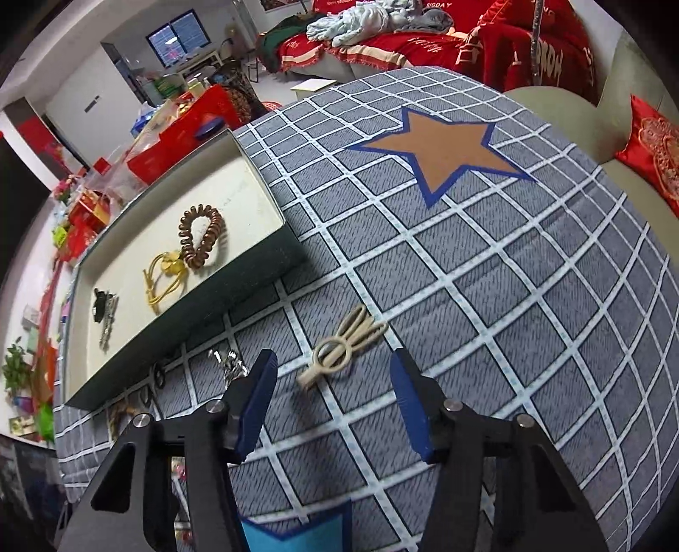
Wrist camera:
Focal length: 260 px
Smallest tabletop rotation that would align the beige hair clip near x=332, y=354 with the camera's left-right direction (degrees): 45
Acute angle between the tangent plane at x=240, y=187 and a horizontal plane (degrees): 1
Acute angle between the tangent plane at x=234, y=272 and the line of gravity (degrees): 0
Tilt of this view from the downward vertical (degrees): 32
